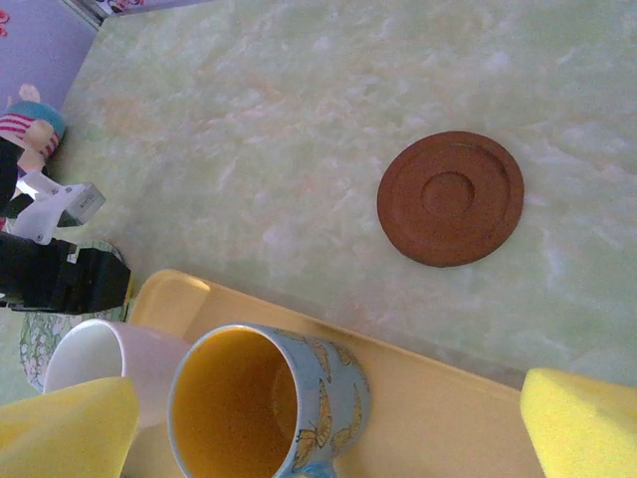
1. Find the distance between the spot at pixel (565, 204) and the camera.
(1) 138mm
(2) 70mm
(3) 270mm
3
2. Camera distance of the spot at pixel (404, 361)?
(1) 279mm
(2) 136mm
1
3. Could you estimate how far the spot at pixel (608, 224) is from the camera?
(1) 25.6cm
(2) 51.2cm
1
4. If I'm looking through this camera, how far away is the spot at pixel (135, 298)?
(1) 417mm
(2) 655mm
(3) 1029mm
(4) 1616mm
1
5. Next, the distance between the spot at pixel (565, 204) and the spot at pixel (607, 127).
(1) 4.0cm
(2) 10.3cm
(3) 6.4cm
3
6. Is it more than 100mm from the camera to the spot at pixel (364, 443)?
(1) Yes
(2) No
1
